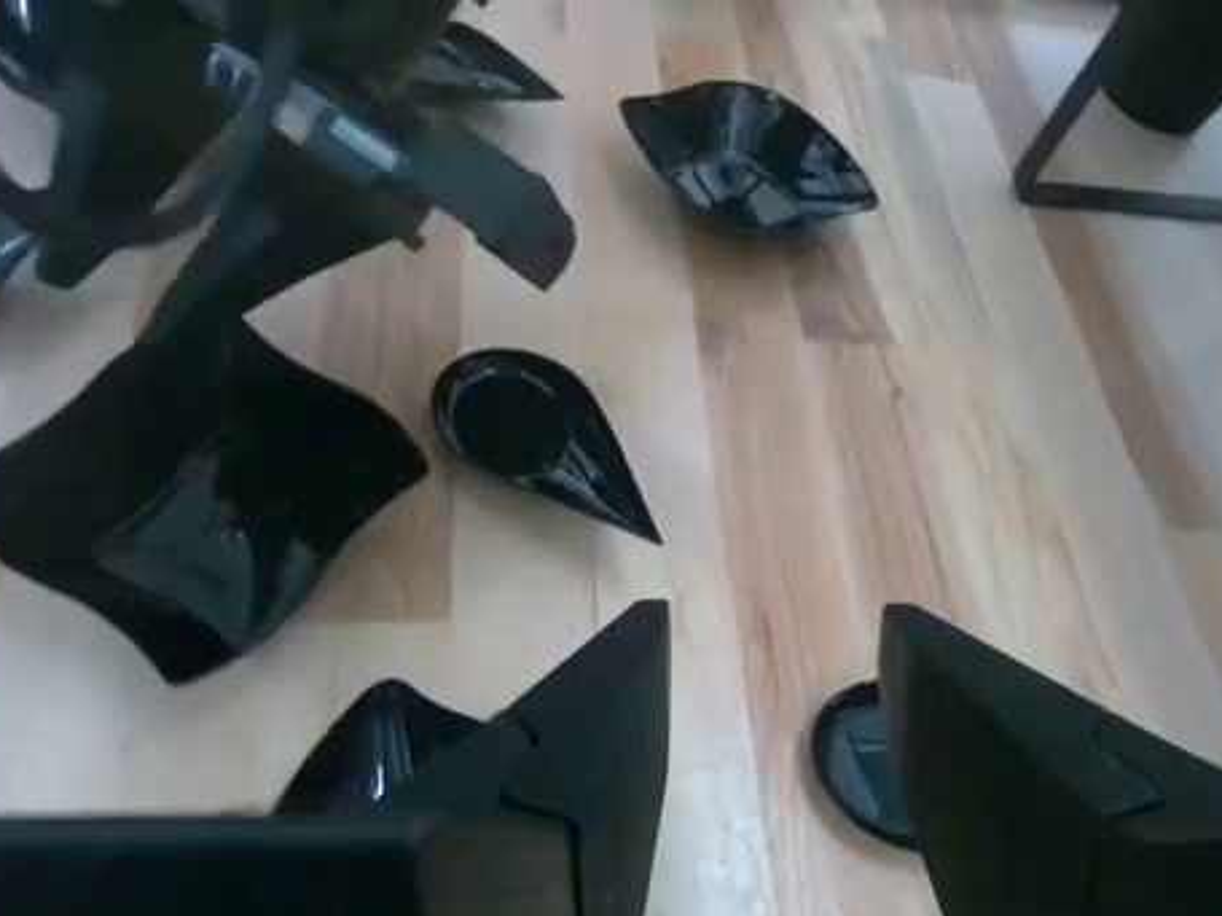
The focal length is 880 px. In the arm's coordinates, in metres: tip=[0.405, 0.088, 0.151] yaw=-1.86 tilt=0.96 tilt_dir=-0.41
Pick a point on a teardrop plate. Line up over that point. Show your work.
Teardrop plate: pixel (538, 428)
Where the gripper would land: (632, 869)
Error right in the picture: about -0.039 m
Error up in the picture: about 0.127 m
Picture right, in the arm's axes = (cos(yaw), sin(yaw)) = (cos(-1.86), sin(-1.86)) = (-0.285, -0.958)
Picture up, in the arm's axes = (-sin(yaw), cos(yaw)) = (0.958, -0.285)
Move = error right * picture right + error up * picture up = -0.039 * (-0.285, -0.958) + 0.127 * (0.958, -0.285) = (0.133, 0.001) m
New position = tip + move = (0.405, 0.088) + (0.133, 0.001) = (0.538, 0.089) m
Distance to move = sqrt(0.133^2 + 0.001^2) = 0.133 m
Already lined up (within 0.02 m)? 0.133 >= 0.02, so no
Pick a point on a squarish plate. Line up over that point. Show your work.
Squarish plate: pixel (186, 511)
Where the gripper would land: (632, 869)
Error right in the picture: about -0.126 m
Error up in the picture: about 0.075 m
Picture right, in the arm's axes = (cos(yaw), sin(yaw)) = (cos(-1.86), sin(-1.86)) = (-0.285, -0.958)
Picture up, in the arm's axes = (-sin(yaw), cos(yaw)) = (0.958, -0.285)
Move = error right * picture right + error up * picture up = -0.126 * (-0.285, -0.958) + 0.075 * (0.958, -0.285) = (0.108, 0.099) m
New position = tip + move = (0.405, 0.088) + (0.108, 0.099) = (0.513, 0.187) m
Distance to move = sqrt(0.108^2 + 0.099^2) = 0.147 m
Already lined up (within 0.02 m)? 0.147 >= 0.02, so no
